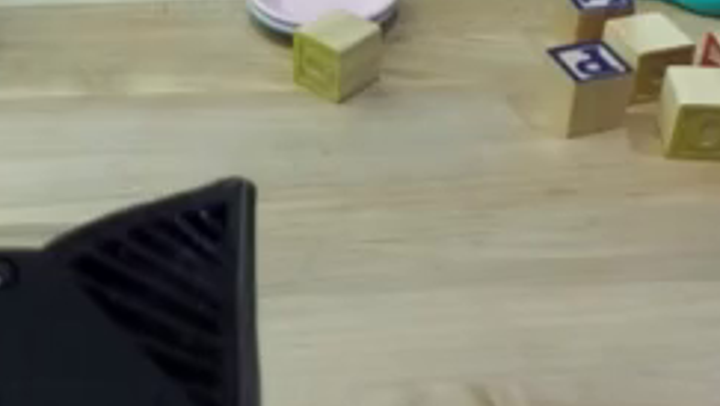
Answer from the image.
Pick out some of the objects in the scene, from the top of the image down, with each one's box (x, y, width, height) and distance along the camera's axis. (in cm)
- wooden letter block: [293, 12, 89, 92]; 50.1 cm
- wooden letter block: [604, 12, 92, 92]; 49.7 cm
- wooden letter block: [530, 41, 104, 98]; 47.7 cm

